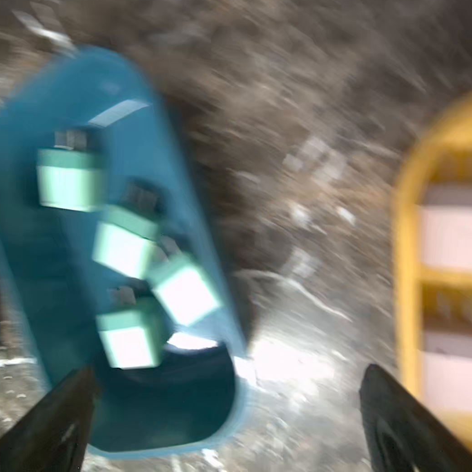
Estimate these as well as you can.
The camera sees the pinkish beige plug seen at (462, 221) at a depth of 6.4in.
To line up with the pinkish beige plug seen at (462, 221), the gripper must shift right.
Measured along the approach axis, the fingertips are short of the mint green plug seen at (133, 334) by 4.3in.
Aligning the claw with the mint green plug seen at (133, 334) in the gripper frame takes 2.8in to the left and 4.1in down.
